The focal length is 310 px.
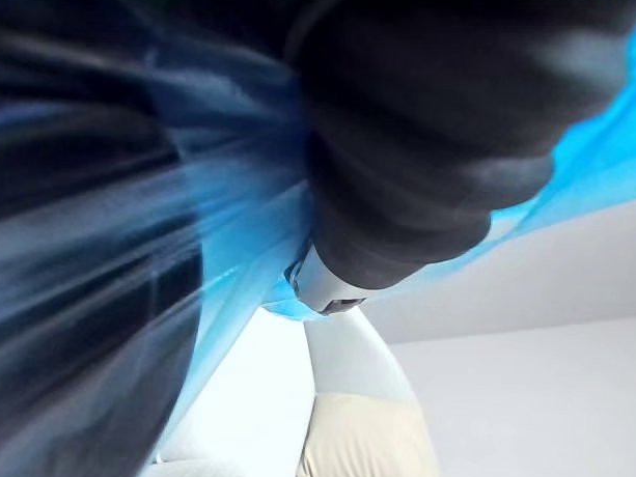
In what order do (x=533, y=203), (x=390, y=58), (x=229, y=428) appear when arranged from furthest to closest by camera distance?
(x=229, y=428), (x=533, y=203), (x=390, y=58)

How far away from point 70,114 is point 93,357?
0.176ft

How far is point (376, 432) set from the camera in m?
0.753

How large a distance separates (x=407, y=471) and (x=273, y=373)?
1.264ft

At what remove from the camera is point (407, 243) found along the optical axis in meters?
0.077

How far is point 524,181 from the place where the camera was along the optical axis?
0.063 meters

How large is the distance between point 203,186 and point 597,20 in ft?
0.285

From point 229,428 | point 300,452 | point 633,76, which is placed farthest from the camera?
point 300,452

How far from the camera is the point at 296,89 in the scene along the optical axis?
0.249 feet

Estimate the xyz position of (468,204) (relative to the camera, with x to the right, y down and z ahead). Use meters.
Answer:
(0.032, -0.007, 0.066)

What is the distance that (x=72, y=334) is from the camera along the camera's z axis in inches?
2.54

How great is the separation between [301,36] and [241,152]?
33mm

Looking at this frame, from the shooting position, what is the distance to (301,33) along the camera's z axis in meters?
0.063

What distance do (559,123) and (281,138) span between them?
6.2 cm

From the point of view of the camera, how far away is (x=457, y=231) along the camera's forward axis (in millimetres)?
73

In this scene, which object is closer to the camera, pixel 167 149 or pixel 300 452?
pixel 167 149

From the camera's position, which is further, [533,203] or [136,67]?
[533,203]

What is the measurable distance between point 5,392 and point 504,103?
107mm

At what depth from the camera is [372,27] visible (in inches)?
2.06

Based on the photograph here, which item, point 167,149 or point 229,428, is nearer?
point 167,149

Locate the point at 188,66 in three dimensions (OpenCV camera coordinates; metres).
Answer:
(-0.028, -0.037, 0.070)

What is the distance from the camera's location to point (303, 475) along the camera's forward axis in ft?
2.212

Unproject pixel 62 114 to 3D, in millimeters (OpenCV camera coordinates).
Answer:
(-52, -25, 67)
